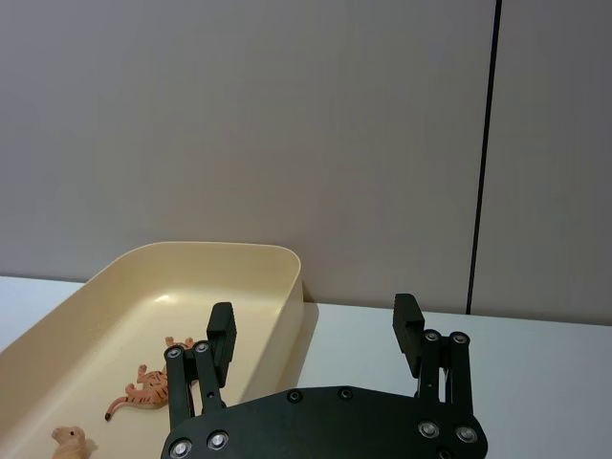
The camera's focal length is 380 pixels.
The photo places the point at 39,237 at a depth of 0.544 m.
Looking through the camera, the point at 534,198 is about 0.354 m away.
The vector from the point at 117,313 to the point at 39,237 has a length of 0.199 m.
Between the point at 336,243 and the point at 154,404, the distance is 0.248 m.
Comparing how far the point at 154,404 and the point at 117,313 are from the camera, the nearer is the point at 154,404.
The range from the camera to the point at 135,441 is 0.339 m.
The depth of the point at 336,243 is 0.432 m.
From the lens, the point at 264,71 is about 0.348 m away.
